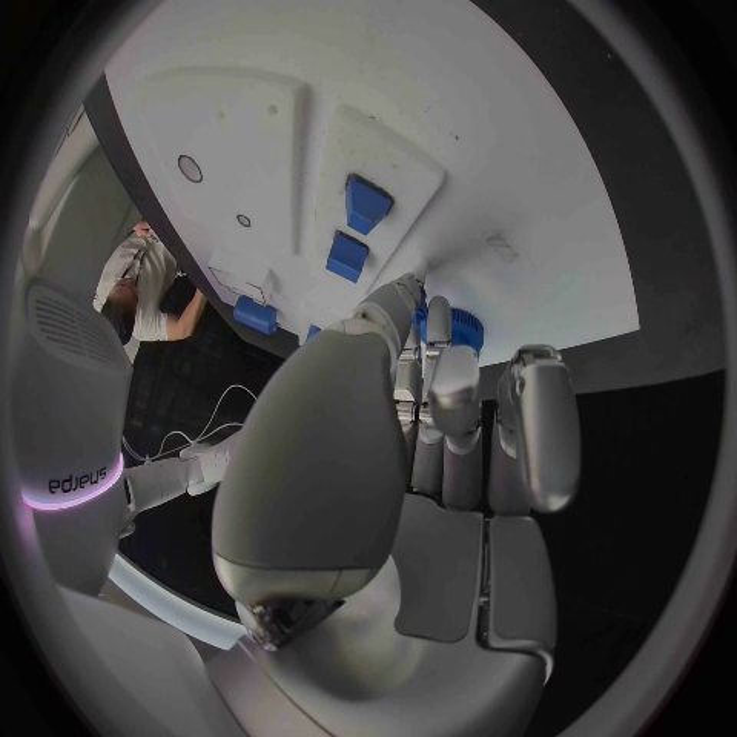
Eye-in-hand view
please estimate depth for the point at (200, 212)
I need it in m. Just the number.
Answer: 0.127
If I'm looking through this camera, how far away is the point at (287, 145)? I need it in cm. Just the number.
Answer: 7.5
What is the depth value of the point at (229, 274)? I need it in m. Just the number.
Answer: 0.186
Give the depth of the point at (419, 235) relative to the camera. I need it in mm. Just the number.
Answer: 110
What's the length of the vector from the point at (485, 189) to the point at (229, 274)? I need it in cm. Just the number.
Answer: 23.3
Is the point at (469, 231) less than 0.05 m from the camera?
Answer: no
